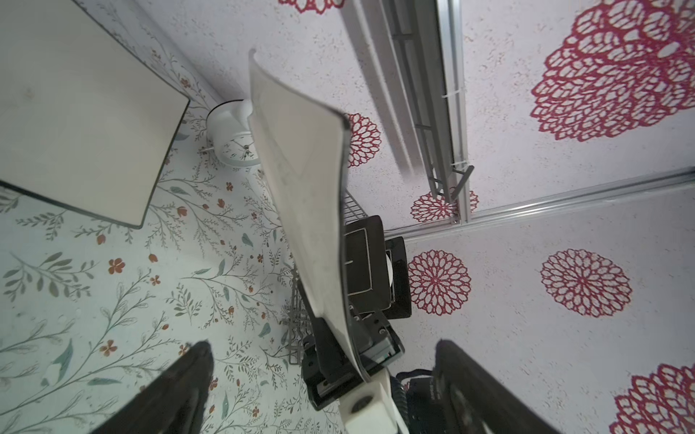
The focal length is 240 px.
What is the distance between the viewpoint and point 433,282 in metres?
0.819

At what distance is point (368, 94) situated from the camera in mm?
493

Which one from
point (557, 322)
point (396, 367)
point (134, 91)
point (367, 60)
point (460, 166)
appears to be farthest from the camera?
point (557, 322)

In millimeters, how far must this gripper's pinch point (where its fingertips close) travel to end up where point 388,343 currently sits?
157

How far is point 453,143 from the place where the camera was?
0.470 meters

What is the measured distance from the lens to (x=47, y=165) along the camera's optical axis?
0.234 m

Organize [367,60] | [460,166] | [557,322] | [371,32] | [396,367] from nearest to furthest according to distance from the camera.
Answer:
[396,367]
[371,32]
[367,60]
[460,166]
[557,322]

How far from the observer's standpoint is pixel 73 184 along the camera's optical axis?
24.9 centimetres

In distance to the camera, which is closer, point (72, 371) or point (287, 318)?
point (72, 371)

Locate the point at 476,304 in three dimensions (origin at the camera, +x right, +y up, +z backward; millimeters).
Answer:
(440, -253, -733)

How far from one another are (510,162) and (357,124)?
1.329 feet

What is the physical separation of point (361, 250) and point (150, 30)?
513mm

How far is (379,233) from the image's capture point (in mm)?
540

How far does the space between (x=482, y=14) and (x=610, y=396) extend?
788 millimetres

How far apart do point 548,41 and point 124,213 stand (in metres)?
0.654

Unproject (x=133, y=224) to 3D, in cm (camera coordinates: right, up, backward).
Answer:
(-23.5, -1.0, -28.9)

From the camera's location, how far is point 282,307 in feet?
1.592

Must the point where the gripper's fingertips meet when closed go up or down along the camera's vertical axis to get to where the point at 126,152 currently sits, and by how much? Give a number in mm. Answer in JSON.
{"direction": "up", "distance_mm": 123}

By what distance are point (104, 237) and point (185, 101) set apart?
227 millimetres

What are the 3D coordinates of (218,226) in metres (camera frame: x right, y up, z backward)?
(-0.182, -0.017, -0.394)

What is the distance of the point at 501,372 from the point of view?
0.638 m

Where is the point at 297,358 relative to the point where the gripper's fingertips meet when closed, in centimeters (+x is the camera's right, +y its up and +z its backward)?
(-1.2, 0.4, 1.2)

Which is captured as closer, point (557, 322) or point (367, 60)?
point (367, 60)

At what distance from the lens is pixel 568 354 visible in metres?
0.597

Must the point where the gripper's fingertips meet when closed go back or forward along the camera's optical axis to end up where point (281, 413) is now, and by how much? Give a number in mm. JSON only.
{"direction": "back", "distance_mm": 32}

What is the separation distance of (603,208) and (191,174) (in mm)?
1048
